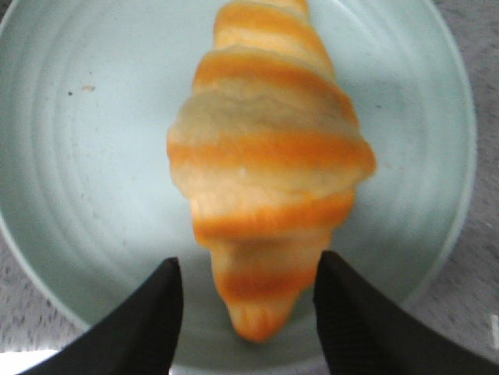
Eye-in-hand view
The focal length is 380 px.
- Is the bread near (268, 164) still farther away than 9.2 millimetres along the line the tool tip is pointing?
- Yes
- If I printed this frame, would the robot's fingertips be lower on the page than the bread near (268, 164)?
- Yes
